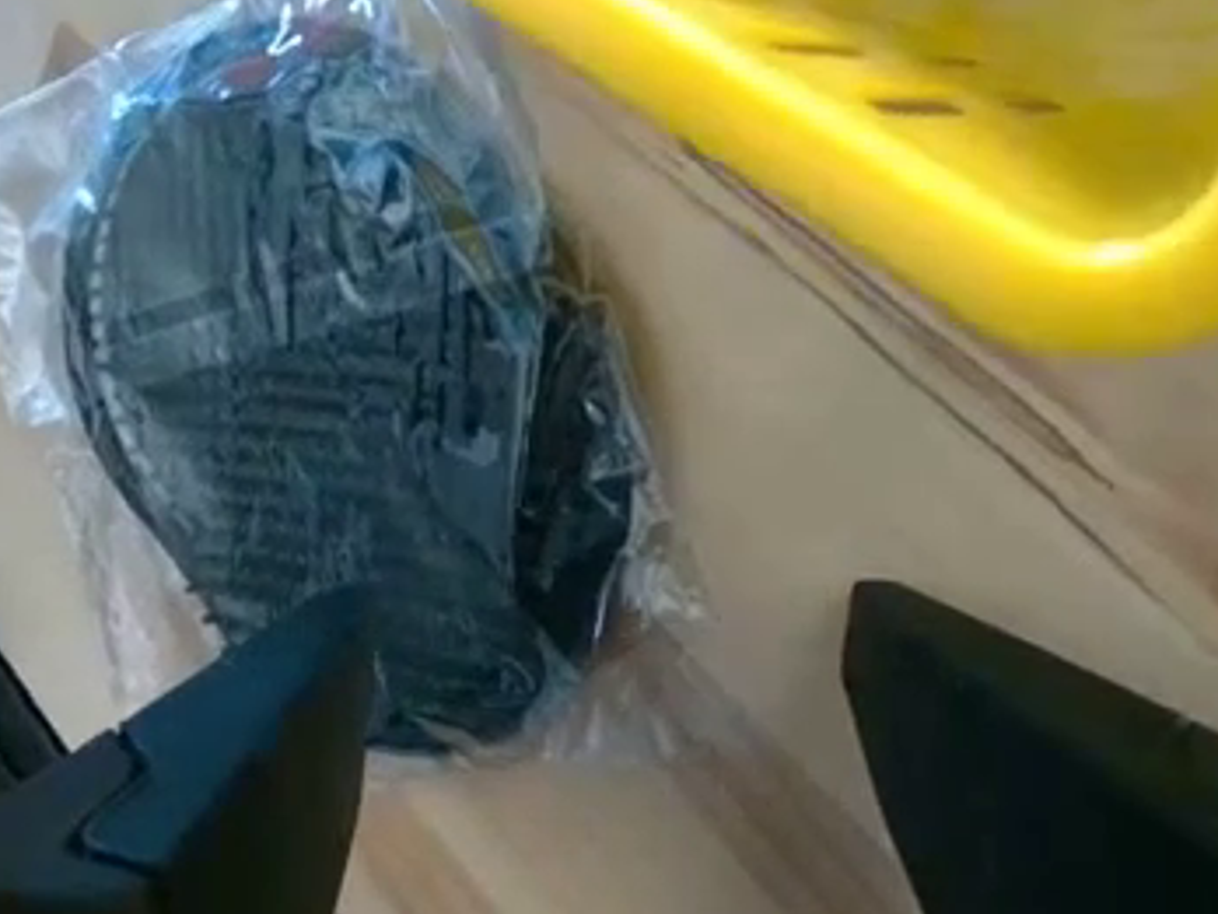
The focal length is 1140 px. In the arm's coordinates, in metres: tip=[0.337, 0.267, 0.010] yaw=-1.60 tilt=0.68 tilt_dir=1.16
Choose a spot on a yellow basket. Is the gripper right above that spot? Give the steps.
Yellow basket: pixel (1097, 218)
Where the gripper would land: (705, 587)
Offset right in the image: about 0.045 m
Offset up in the image: about 0.035 m
Image right, in the arm's axes = (cos(yaw), sin(yaw)) = (cos(-1.60), sin(-1.60)) = (-0.029, -1.000)
Image up, in the arm's axes = (-sin(yaw), cos(yaw)) = (1.000, -0.029)
Move = offset right * image right + offset up * image up = 0.045 * (-0.029, -1.000) + 0.035 * (1.000, -0.029) = (0.034, -0.046) m
Target = tip + move = (0.337, 0.267) + (0.034, -0.046) = (0.371, 0.221) m
Length of the move = sqrt(0.034^2 + (-0.046)^2) = 0.057 m
Lined up (within 0.02 m)? 0.057 >= 0.02, so no
